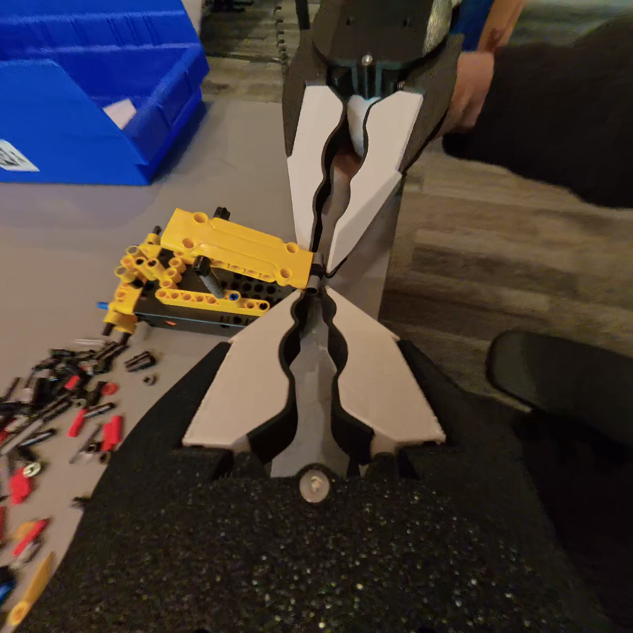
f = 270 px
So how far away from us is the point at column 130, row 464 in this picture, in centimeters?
5.9 centimeters
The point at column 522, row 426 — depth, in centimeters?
25.1 centimeters
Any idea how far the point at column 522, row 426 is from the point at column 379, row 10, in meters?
0.329 meters
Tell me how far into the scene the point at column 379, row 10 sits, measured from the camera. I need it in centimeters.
13.9 centimeters
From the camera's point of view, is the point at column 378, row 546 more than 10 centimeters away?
no
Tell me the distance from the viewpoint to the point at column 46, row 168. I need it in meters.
0.270 meters
